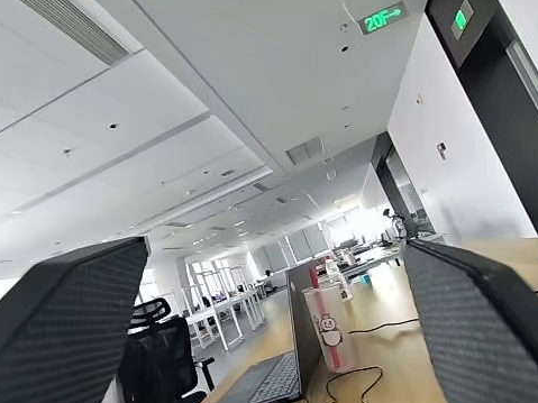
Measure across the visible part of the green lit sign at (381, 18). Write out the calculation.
Real span ≈ 33.4 cm
Endpoints: (360, 29), (404, 7)
Apparent span = √((404 − 360)² + (29 − 7)²) = 49 px
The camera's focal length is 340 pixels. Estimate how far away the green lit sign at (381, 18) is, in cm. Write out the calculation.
Depth = focal length × real span ÷ apparent span = 340 × 33.4 ÷ 49 = 231.8 cm
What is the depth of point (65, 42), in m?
1.884
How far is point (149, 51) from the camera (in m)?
2.060
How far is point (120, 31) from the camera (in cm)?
196.3
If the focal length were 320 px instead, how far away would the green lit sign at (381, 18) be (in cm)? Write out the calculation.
Depth = focal length × real span ÷ apparent span = 320 × 33.4 ÷ 49 = 218.1 cm
